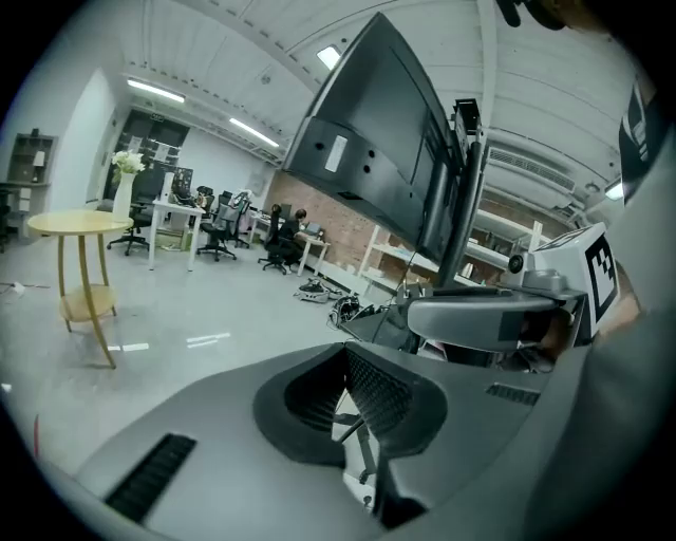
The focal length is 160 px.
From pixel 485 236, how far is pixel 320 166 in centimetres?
278.3

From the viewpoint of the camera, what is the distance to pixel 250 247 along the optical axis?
3.76 meters

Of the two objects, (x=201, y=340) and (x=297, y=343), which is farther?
(x=297, y=343)

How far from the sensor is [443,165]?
1.440ft

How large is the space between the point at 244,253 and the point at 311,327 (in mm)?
2524

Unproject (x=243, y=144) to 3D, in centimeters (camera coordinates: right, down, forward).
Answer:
(-283.9, -363.0, 357.5)

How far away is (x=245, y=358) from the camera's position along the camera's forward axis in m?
0.89

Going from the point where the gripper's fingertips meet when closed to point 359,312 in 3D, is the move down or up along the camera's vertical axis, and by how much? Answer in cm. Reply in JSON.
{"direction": "down", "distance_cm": 40.8}

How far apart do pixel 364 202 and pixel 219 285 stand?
6.478 ft

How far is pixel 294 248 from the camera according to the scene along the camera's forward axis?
277.9cm

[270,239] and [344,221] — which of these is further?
[344,221]

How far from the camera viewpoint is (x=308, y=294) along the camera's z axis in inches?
81.46

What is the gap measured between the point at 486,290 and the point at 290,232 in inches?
110.66

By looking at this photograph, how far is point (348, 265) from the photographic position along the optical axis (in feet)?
10.50

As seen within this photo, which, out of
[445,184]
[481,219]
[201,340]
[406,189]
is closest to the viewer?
[406,189]

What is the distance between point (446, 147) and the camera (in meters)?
0.46

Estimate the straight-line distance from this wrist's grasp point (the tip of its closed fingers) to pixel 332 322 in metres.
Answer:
1.81

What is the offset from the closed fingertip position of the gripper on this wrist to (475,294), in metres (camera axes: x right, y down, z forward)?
(0.117, -0.029, 0.011)

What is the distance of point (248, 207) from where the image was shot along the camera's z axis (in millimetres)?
2434

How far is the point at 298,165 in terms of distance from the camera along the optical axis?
20.2 cm

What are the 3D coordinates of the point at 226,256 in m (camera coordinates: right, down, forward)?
(-2.068, -0.209, 2.554)

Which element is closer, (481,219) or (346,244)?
(481,219)

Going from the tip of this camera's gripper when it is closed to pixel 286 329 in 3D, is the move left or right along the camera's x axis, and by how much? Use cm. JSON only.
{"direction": "left", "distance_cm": 50.5}

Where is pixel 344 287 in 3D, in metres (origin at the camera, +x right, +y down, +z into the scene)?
(0.092, 0.406, 3.181)

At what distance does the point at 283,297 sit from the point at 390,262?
1.80m

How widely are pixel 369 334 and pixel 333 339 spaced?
98.9 cm

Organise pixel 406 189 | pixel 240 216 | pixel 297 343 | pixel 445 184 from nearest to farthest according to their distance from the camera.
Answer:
pixel 406 189
pixel 445 184
pixel 297 343
pixel 240 216
